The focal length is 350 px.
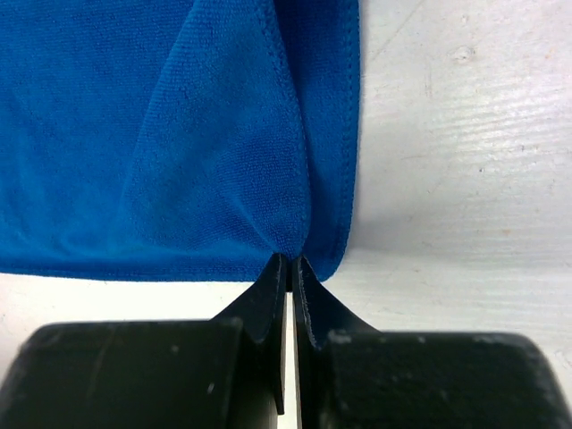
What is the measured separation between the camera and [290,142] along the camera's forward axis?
135mm

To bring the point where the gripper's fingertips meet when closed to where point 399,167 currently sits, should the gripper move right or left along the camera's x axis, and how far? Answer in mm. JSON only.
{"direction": "right", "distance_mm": 41}

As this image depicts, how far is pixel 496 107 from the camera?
11.3cm

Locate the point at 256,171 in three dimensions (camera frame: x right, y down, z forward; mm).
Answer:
(-15, -20, 143)

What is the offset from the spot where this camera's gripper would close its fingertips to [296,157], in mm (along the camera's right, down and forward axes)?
(3, -42, -12)

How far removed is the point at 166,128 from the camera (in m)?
0.140

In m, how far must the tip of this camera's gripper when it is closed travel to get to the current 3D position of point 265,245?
0.015

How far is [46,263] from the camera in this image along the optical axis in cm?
22.5

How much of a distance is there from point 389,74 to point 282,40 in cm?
3.7

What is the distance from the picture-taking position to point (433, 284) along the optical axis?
0.154 metres

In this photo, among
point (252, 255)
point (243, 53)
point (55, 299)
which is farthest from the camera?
point (55, 299)

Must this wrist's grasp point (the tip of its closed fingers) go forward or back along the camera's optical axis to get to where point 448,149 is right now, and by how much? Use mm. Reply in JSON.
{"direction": "back", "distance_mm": 26}

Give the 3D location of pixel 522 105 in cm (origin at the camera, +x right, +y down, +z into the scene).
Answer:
(7.3, -3.7, 11.0)

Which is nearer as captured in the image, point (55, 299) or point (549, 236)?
point (549, 236)

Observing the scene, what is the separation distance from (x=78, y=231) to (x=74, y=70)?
0.089 metres

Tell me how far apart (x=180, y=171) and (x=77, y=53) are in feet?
0.206

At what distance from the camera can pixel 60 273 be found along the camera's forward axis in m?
0.224

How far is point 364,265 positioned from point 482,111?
78mm

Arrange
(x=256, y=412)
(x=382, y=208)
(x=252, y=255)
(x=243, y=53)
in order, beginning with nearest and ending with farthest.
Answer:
(x=256, y=412), (x=243, y=53), (x=382, y=208), (x=252, y=255)

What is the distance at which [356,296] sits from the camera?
17.0 cm

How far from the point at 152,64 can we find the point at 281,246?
8.9 cm

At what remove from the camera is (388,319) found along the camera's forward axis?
17.2 cm

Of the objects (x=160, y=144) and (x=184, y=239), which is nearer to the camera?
(x=160, y=144)

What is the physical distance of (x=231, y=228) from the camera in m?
0.160

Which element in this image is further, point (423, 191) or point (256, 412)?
point (423, 191)

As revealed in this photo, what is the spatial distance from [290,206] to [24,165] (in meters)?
0.147

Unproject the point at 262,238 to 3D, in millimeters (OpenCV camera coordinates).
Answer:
(-14, 8, 155)
